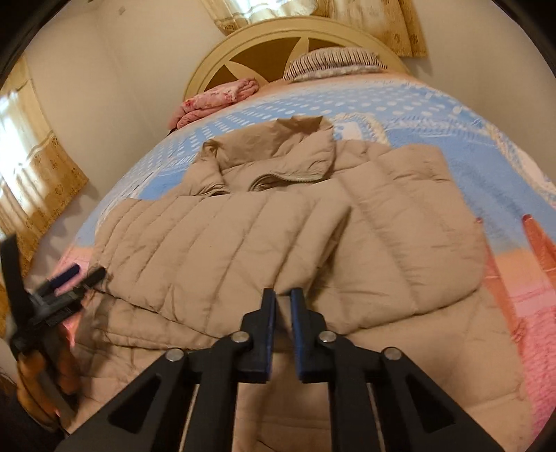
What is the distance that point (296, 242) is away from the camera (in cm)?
14.5

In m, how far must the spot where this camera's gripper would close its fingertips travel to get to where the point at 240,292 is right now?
0.027

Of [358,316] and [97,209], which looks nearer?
[358,316]

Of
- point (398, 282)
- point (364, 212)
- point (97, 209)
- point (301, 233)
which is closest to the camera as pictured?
point (398, 282)

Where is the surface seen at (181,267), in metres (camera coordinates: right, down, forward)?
(-0.079, 0.023, 0.158)

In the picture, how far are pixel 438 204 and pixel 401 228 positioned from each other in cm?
4.7

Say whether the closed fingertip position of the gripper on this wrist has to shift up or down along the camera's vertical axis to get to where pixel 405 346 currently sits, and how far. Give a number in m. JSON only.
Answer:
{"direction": "down", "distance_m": 0.028}

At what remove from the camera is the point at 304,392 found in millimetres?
106

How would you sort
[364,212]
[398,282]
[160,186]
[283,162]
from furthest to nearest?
[160,186]
[283,162]
[364,212]
[398,282]

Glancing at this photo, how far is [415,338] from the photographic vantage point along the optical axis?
0.332 feet

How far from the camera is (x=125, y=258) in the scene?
0.612ft

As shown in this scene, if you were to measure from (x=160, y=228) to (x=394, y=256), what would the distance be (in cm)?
21.9

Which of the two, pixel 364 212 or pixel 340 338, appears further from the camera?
pixel 364 212

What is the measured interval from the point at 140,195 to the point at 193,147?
245mm

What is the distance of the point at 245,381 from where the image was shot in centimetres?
6.5

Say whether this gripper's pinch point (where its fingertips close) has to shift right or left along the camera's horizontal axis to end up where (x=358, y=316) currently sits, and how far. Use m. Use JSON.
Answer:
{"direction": "right", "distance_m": 0.048}

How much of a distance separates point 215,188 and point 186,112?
1170 millimetres

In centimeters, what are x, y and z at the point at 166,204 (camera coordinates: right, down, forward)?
(-14.1, -4.3, 23.4)

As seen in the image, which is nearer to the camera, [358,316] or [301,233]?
[358,316]

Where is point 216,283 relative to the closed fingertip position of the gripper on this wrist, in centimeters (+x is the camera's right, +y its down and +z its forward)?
(-4.5, -0.6, 1.0)

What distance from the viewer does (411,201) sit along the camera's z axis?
155 millimetres

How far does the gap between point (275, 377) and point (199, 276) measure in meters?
0.088

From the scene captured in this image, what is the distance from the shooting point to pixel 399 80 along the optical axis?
62.3 centimetres

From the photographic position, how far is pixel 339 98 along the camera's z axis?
54.2cm

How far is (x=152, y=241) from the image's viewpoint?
189 mm

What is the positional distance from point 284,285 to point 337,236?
61 millimetres

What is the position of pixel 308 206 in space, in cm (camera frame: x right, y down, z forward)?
(2.1, -2.6, 16.4)
